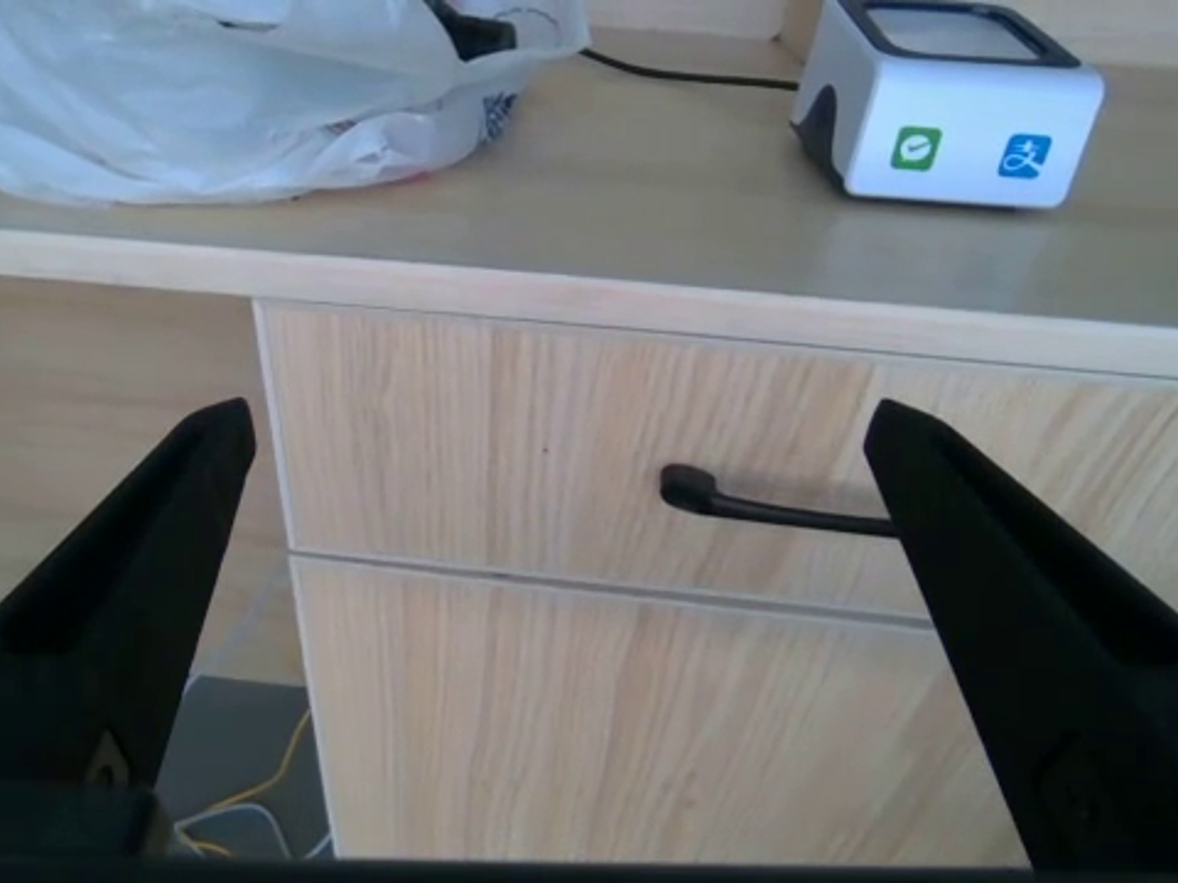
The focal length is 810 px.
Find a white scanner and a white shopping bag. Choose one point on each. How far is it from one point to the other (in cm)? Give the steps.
White scanner: pixel (950, 111), depth ≈ 32.0 cm
White shopping bag: pixel (187, 111), depth ≈ 28.1 cm
Offset across the image ≈ 29.3 cm
Depth offset = 32.0 - 28.1 = 3.9 cm
Distance = sqrt(offset across the image^2 + depth offset^2) = sqrt(29.3^2 + 3.9^2) = 29.6 cm
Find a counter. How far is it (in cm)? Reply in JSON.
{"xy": [533, 246], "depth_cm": 29.1}
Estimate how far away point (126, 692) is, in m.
0.087
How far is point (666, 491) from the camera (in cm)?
32.7
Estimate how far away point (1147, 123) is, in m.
0.413
